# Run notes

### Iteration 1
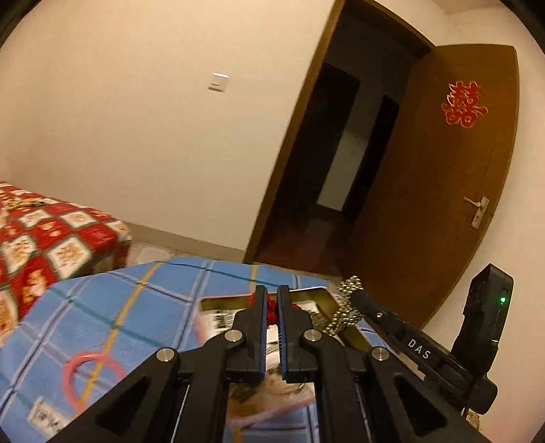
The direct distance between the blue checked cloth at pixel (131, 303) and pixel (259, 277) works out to 21.2 centimeters.
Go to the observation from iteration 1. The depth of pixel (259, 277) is 36.7 centimeters.

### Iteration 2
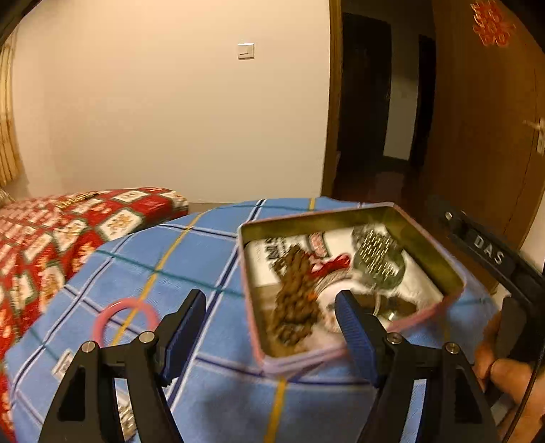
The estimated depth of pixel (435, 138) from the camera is 115.2 centimeters.
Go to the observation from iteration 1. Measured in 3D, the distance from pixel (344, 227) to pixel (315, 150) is 115.4 centimeters.
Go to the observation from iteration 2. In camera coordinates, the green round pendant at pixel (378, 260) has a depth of 21.2 centimeters.
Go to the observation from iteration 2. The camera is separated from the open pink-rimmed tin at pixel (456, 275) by 15.3 centimeters.
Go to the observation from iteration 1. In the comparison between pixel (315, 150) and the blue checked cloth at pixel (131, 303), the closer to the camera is the blue checked cloth at pixel (131, 303).
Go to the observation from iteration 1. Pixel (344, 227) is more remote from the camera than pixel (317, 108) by 46.3 centimeters.
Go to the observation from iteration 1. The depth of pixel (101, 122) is 91.6 centimeters.
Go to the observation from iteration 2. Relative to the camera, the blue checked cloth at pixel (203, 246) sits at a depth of 25.8 centimeters.
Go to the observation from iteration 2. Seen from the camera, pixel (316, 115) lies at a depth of 109.1 centimeters.
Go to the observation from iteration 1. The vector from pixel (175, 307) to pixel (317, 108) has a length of 289.7 centimeters.
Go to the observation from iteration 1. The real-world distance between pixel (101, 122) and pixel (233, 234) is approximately 113.3 centimeters.
